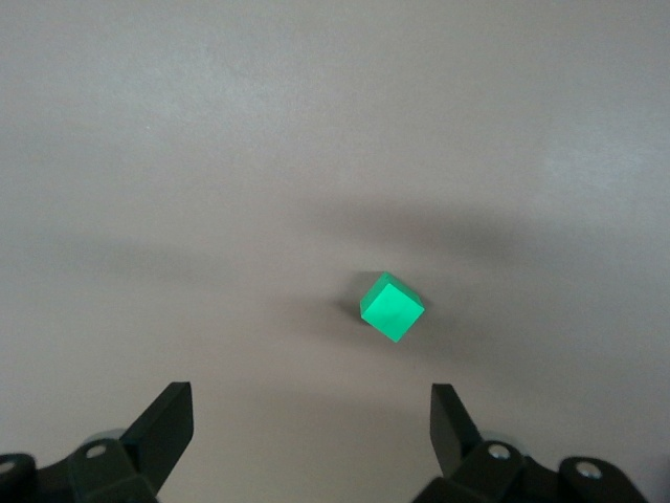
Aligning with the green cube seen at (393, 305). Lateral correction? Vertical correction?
5.0 cm right; 1.5 cm up
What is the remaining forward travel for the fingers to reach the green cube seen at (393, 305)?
13.2 cm
